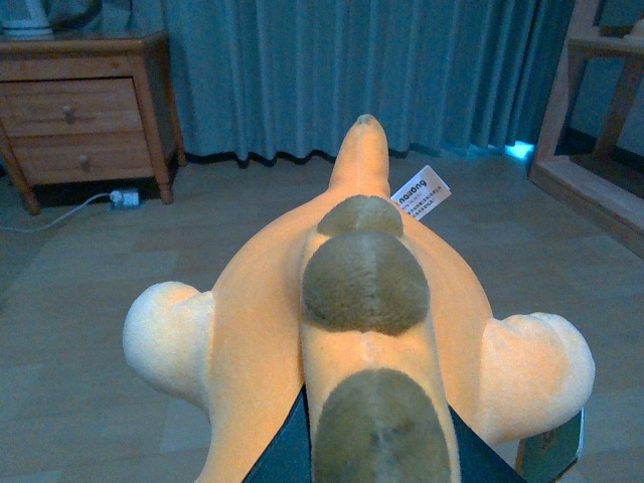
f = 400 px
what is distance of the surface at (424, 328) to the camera approx. 2.9 inches
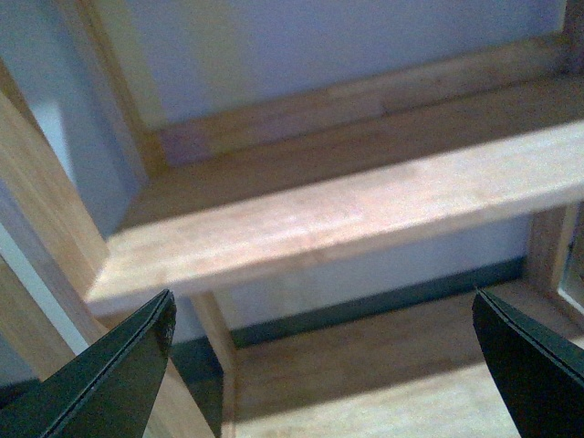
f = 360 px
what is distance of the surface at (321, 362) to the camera approx. 26.4 inches
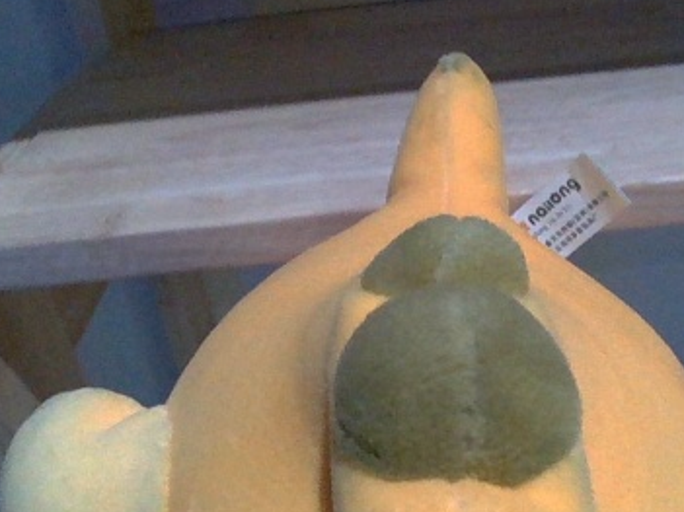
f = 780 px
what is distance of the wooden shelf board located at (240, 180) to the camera approx. 11.1 inches
